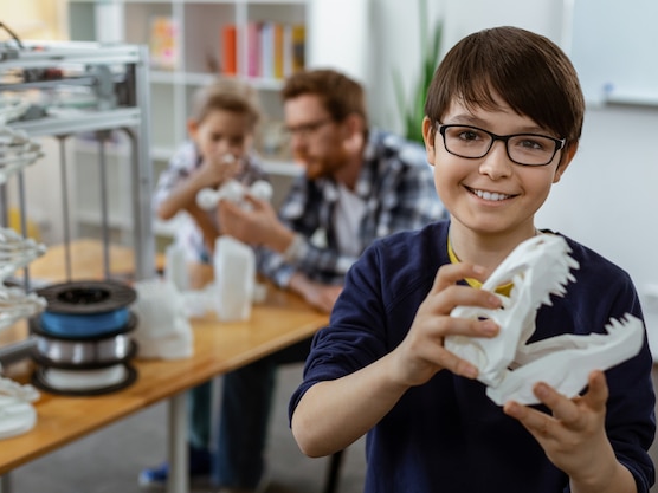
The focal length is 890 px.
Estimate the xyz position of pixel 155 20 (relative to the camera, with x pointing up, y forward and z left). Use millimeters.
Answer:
(1117, 4409, 857)

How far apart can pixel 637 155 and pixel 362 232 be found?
0.82 meters

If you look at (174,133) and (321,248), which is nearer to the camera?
(321,248)

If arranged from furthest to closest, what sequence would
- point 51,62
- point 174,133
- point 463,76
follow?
point 174,133 → point 51,62 → point 463,76

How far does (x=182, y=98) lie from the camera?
435 cm

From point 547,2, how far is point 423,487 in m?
0.68

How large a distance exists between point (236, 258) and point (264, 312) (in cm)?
16

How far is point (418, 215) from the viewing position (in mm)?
2186

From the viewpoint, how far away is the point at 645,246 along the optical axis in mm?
1344

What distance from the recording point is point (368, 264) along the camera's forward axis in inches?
38.9

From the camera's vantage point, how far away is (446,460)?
957 mm

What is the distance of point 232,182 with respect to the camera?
7.01ft

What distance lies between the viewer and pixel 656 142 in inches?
67.7

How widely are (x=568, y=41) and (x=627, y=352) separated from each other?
0.49 metres

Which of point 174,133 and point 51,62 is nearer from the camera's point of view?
point 51,62

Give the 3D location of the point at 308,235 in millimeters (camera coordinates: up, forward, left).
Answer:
(28, 2346, 54)

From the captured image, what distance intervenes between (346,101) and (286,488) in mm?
1082

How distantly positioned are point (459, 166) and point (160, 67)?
3793mm

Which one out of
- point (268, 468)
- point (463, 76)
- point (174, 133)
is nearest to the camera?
point (463, 76)

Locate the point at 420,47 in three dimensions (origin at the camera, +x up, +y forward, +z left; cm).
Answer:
(78, 348, -36)

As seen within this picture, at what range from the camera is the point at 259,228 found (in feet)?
6.95

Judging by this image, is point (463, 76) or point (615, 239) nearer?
point (463, 76)

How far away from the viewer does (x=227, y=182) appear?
2.19m
